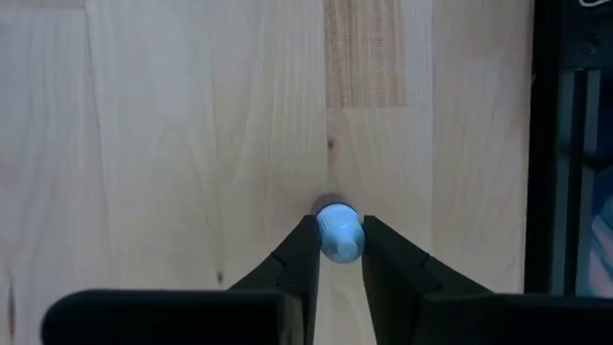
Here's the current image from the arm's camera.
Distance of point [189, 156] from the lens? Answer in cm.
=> 12.9 cm
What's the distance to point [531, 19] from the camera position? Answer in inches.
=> 5.3 in
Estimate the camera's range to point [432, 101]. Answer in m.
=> 0.135 m
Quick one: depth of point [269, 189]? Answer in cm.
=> 13.3 cm
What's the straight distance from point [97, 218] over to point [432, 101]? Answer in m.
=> 0.152 m
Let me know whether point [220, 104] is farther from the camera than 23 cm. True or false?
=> false
